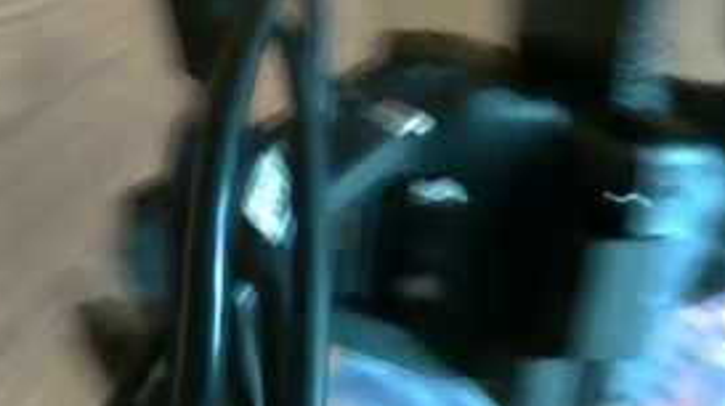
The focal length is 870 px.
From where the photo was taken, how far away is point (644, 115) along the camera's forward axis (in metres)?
0.19

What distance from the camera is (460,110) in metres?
0.18

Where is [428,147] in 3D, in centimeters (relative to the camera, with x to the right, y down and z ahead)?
(1.3, -1.1, 18.0)

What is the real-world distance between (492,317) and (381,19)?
77.7cm

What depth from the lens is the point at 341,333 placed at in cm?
18.9

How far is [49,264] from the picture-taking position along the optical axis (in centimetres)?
44.5

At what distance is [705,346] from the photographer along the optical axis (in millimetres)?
1040

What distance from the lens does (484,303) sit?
0.627 ft

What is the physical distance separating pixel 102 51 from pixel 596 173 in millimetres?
384

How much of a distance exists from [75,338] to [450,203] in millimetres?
335

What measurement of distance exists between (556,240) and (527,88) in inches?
1.38

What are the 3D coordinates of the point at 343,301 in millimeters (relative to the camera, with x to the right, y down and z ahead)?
(-4, 22, 191)

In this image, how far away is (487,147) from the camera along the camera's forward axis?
0.594ft

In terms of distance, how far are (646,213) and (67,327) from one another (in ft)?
1.19

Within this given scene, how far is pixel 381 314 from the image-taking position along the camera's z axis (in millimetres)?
193

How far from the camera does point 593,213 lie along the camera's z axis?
178 millimetres

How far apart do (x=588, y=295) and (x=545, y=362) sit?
0.02m

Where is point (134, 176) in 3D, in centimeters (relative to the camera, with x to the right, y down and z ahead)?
(-14.0, -1.6, 52.0)
